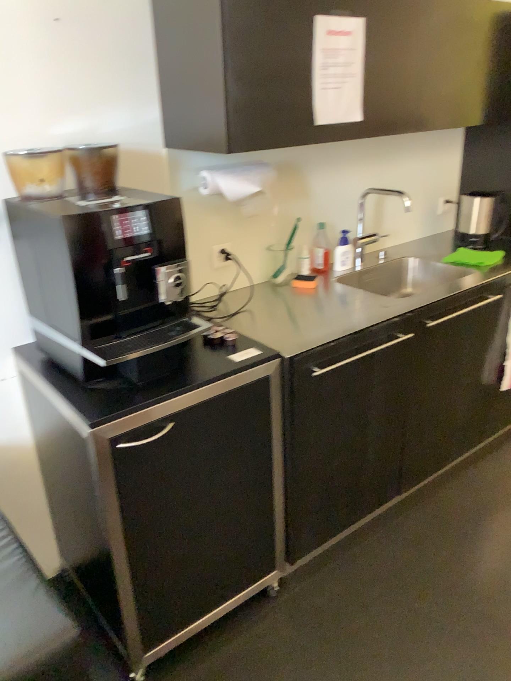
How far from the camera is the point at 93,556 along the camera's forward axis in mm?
1663

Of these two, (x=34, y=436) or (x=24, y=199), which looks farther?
(x=34, y=436)

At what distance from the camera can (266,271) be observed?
7.52ft

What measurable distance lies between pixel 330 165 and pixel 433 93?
48cm

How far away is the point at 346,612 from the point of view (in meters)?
1.85

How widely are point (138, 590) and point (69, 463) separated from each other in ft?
1.70

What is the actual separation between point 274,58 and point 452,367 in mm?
1326

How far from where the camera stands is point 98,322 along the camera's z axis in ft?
4.58

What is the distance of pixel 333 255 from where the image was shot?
7.93 feet

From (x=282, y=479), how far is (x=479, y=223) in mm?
1560

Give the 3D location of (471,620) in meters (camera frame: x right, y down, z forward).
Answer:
(0.70, 0.92, 1.82)

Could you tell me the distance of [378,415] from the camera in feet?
6.55

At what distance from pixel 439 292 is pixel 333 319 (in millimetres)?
493

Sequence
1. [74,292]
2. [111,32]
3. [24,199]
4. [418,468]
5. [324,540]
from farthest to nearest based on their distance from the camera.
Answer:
[418,468] → [324,540] → [111,32] → [24,199] → [74,292]

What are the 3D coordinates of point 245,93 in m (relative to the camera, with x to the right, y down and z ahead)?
(-0.03, -0.67, 1.58)

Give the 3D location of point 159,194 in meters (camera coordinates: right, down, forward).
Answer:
(-0.31, -0.45, 1.82)

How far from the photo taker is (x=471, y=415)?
244cm

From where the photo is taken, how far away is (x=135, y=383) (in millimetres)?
1473

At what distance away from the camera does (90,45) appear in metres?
1.61

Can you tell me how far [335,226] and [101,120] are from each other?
1129 millimetres

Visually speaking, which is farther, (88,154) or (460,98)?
(460,98)

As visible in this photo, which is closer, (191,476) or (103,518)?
(103,518)

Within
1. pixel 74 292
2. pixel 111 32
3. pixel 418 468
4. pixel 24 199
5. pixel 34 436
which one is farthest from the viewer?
pixel 418 468
